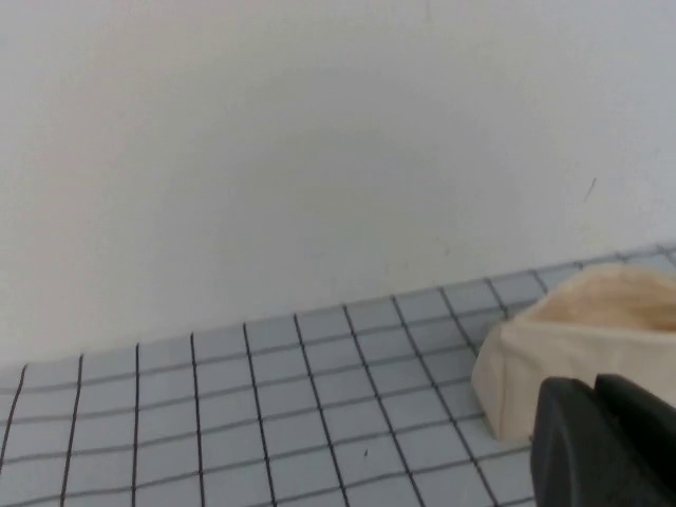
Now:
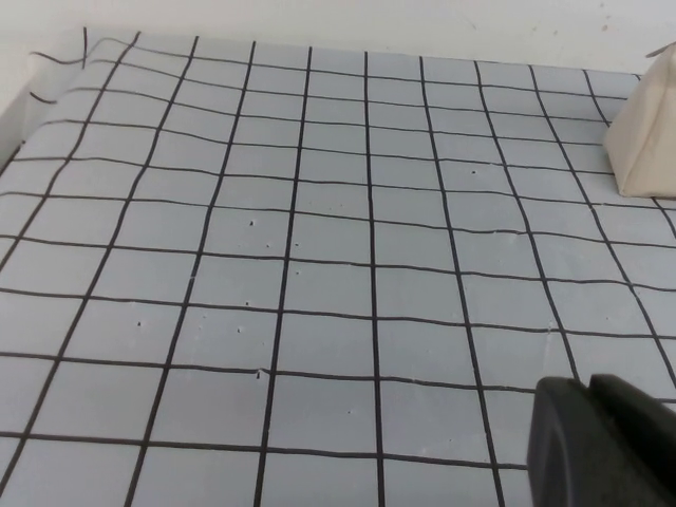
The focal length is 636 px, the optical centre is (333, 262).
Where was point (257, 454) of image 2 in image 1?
out of view
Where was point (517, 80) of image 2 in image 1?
[384, 318]
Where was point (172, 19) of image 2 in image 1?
[54, 347]
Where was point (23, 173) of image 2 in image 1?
out of view
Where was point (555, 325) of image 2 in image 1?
out of view
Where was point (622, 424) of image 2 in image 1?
on the gripper
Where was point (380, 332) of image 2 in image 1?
out of view
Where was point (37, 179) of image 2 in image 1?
out of view
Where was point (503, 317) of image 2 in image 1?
out of view
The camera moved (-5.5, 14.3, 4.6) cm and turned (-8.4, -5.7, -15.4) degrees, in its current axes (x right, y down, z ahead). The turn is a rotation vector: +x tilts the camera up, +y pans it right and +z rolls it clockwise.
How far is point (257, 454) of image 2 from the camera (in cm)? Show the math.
Same point in image 1: out of view, so can't triangulate
Estimated depth ≈ 25.9 cm
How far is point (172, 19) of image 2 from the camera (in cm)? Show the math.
Same point in image 1: (54, 347)
Lens distortion: small
With the camera's turn undone = (54, 347) rotated by (8.4, 5.7, 15.4) degrees = (126, 187)
Disparity in y = 187 - 19 = 168 px
Pixels from centre = 187 - 262 = -75 px
Depth = (focal length × move down - pixels from centre × move ahead) / disparity = (636 × 14.3 - (-75) × 4.6) / 168 = (9094.8 - (-345)) / 168 = 9439.8 / 168 = 56.2 cm
